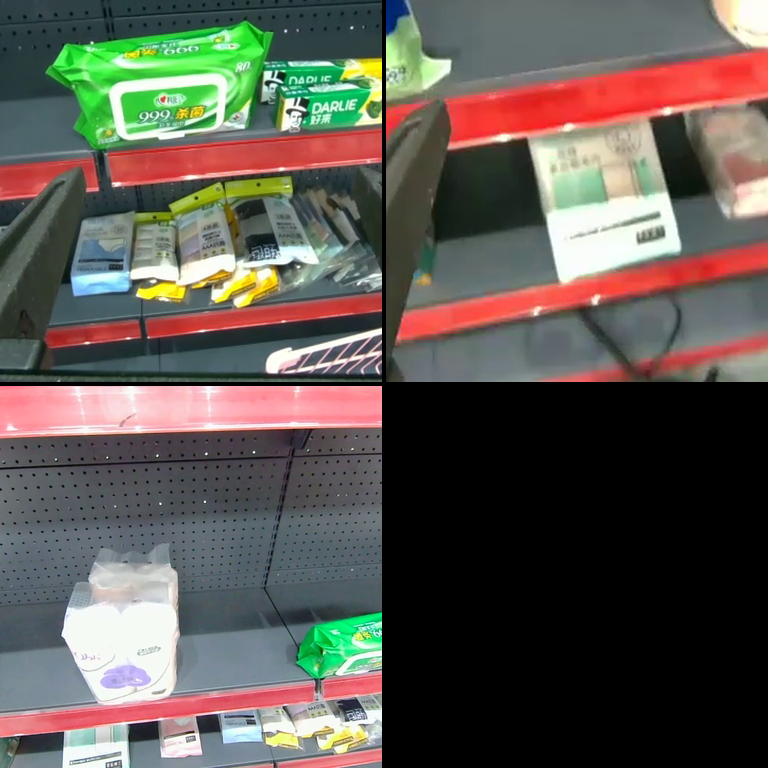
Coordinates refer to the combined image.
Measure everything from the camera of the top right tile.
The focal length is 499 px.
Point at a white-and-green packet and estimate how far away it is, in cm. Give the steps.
Pixel: (607, 195)
Edge pixels: (544, 211), (664, 183)
Apparent size = √((664 − 544)² + (211 − 183)²) = 123 px
True size ≈ 17.1 cm
Depth = focal length × true size / apparent size = 499 × 17.1 / 123 = 69.4 cm
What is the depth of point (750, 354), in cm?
110.5
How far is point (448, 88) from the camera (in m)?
0.359
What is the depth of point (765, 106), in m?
0.854
